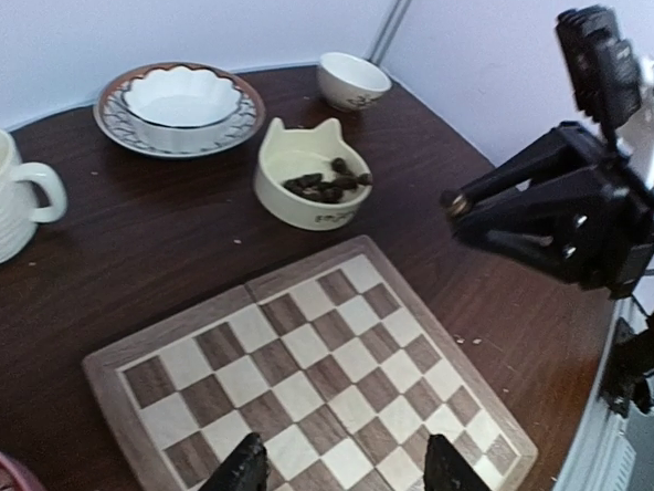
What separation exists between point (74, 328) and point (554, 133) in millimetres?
366

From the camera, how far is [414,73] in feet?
2.481

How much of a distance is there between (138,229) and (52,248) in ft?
0.286

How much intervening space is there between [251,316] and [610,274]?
9.78 inches

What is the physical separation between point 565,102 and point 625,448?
578 mm

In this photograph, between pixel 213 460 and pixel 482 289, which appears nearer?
pixel 213 460

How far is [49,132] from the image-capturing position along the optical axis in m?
0.355

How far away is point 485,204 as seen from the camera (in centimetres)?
17.6

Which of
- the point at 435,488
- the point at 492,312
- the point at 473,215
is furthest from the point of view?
the point at 492,312

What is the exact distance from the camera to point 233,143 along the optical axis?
1.295 ft

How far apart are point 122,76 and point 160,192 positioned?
179 millimetres

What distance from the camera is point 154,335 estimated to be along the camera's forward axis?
0.247m

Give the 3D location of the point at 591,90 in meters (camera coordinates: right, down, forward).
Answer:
(0.120, -0.073, 0.131)

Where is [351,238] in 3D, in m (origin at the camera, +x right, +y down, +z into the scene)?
(0.027, -0.008, 0.404)

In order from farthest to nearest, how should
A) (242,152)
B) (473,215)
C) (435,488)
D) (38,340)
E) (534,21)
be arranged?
(534,21) > (242,152) > (38,340) > (473,215) > (435,488)

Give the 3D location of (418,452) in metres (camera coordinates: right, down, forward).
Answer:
(0.070, 0.162, 0.254)

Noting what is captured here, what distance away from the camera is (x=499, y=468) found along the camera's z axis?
0.262 m

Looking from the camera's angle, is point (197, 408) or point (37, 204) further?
point (37, 204)

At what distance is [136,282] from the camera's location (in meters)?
0.291

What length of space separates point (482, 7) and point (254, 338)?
0.712 meters

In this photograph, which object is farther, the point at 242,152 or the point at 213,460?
the point at 242,152

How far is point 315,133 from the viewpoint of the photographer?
0.435 metres

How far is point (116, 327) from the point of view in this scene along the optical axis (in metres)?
0.262
